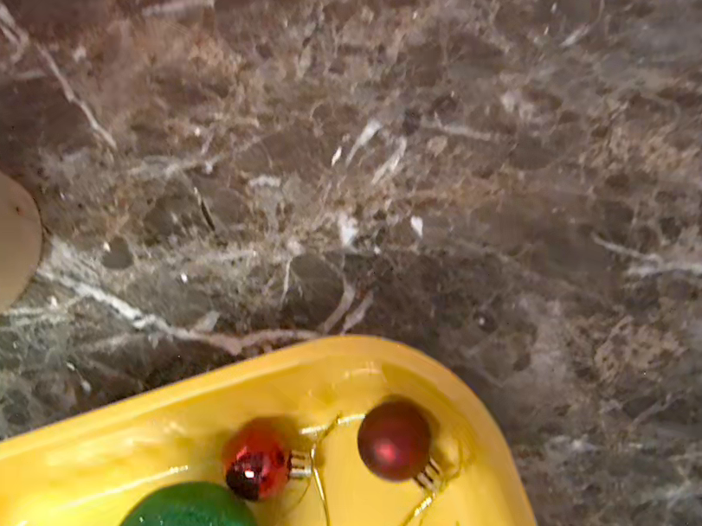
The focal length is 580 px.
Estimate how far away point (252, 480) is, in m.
0.221
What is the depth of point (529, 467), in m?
0.223
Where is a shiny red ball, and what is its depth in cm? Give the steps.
Pixel: (394, 438)
Endpoints: (357, 441), (431, 441)
Apparent size = 431 - 357 = 74 px
Physical size ≈ 2.6 cm
Distance from the camera = focal length × physical size / apparent size = 580 × 2.6 / 74 = 20.4 cm
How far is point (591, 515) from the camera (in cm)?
21.4
